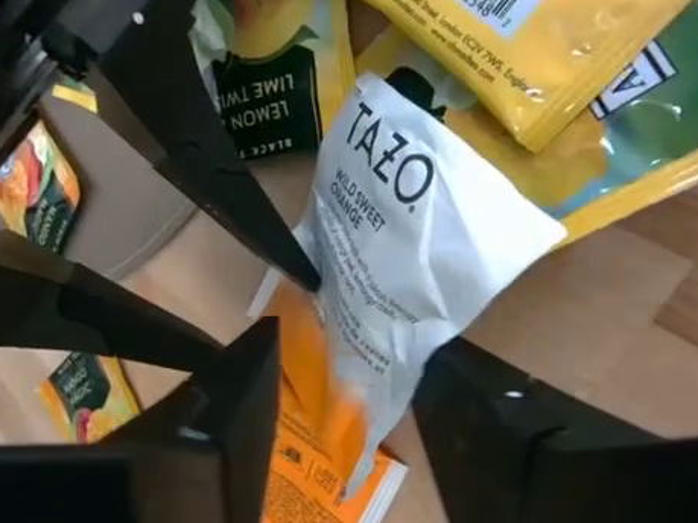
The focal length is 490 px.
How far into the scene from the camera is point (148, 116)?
9.4 centimetres

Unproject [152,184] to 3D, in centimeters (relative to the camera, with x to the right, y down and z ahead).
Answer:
(-7.0, -2.7, 17.0)

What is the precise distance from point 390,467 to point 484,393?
0.221 ft

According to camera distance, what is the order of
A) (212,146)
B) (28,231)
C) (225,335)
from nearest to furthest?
1. (212,146)
2. (225,335)
3. (28,231)

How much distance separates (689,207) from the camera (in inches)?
3.59

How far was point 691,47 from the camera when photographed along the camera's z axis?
0.083m

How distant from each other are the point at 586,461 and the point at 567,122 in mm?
61

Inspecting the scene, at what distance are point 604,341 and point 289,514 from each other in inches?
4.03

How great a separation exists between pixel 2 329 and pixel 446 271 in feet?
0.279

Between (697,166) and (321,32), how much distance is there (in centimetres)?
8.3

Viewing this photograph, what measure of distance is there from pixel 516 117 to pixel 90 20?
0.079 m

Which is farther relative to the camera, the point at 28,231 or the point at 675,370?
the point at 28,231

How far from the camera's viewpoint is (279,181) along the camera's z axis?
0.139 meters

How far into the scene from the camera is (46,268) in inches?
3.96

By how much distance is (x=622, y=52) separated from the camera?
0.087m

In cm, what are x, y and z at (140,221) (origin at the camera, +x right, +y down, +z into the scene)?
(-7.7, -1.5, 17.6)

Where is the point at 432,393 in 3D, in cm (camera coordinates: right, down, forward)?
(1.5, 2.4, 9.2)

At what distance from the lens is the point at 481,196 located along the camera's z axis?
0.087m

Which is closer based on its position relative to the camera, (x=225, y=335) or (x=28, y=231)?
(x=225, y=335)

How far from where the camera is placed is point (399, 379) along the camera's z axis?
0.103 meters

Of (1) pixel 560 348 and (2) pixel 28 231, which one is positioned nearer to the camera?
(1) pixel 560 348

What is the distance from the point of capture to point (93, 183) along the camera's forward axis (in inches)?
7.46

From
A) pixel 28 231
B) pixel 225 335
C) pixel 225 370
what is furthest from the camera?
pixel 28 231
